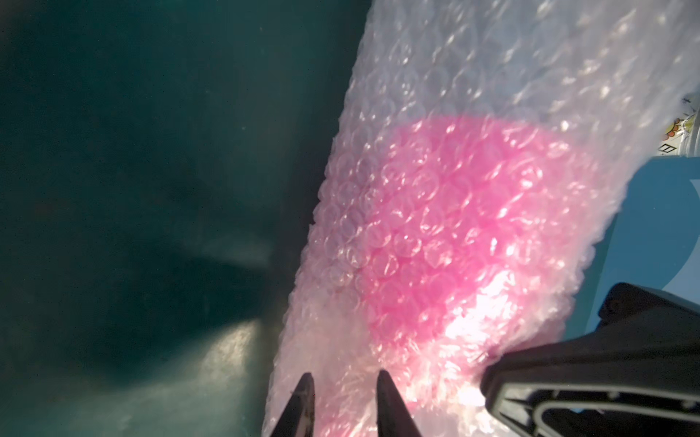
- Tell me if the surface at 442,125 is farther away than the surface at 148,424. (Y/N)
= N
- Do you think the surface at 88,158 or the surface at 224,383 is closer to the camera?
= surface at 88,158
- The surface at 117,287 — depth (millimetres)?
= 84
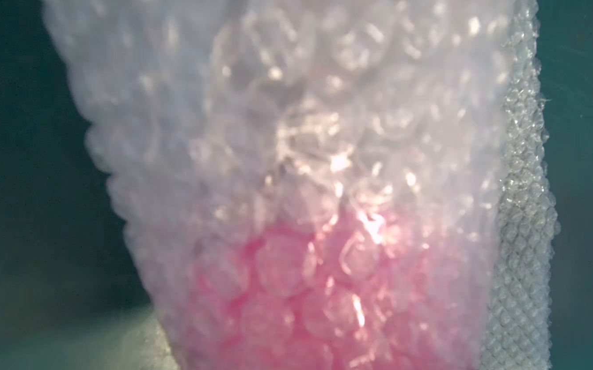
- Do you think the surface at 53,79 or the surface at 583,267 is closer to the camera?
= surface at 53,79
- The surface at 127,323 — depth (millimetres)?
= 122
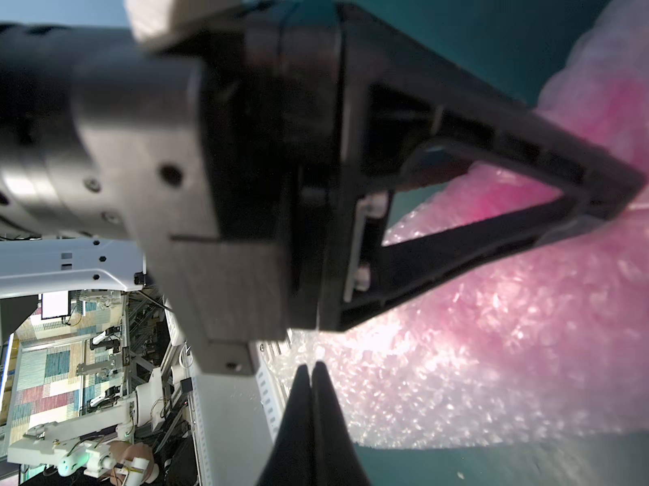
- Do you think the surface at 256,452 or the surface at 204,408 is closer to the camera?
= surface at 256,452
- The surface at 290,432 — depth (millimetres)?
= 70
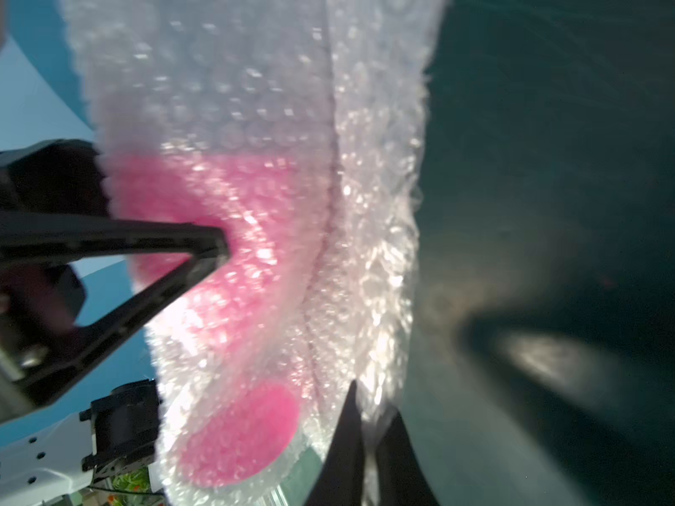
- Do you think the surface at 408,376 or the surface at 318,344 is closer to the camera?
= surface at 408,376
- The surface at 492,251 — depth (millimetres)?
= 81
